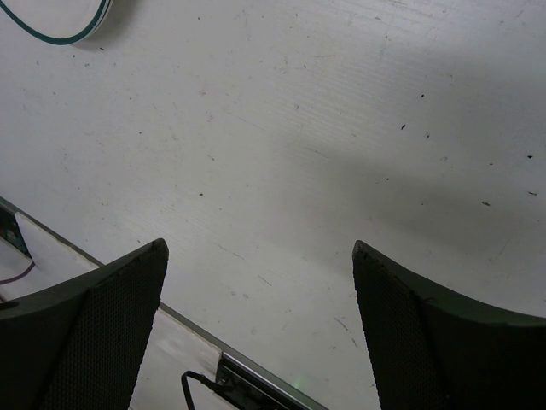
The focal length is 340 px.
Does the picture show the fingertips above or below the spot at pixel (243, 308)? Above.
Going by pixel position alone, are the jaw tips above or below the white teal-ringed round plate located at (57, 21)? Below.
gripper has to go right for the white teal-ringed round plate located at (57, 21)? No.
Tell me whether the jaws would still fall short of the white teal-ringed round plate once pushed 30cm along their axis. No.
